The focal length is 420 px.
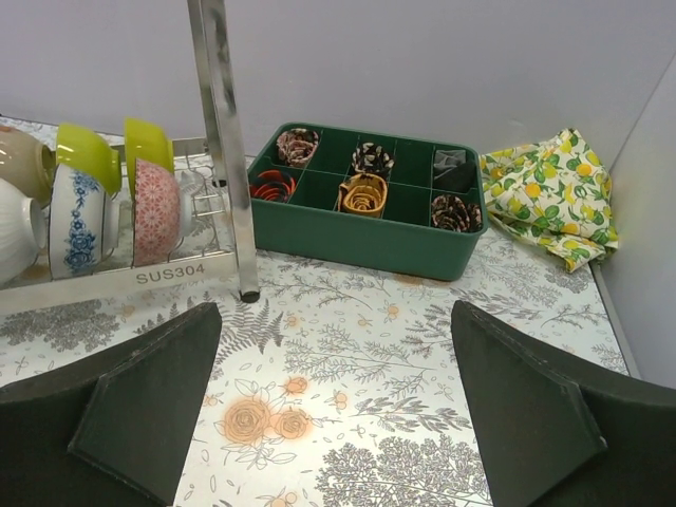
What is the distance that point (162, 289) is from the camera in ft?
1.585

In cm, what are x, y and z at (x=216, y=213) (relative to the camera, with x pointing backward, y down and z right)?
(-60.1, -6.4, -17.7)

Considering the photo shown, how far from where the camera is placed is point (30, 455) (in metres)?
0.059

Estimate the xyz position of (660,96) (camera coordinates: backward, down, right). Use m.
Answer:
(-0.556, -0.219, 0.437)

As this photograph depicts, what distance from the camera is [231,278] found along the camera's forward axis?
506 millimetres

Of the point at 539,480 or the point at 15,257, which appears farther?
the point at 15,257

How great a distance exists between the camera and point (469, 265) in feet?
1.810

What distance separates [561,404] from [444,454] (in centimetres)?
32.3

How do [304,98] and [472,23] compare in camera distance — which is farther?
[304,98]

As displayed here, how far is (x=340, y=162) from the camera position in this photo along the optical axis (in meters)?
0.661

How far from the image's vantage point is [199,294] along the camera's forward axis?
48.3 cm

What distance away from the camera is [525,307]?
500mm

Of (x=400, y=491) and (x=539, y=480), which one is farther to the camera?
(x=400, y=491)

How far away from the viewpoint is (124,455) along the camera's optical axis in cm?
8.4

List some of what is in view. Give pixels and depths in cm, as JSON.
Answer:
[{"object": "rack", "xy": [222, 137], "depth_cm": 38.0}]

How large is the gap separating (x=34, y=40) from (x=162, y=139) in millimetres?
455

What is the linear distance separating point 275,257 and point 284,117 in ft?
1.010

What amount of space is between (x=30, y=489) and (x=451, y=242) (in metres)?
0.452
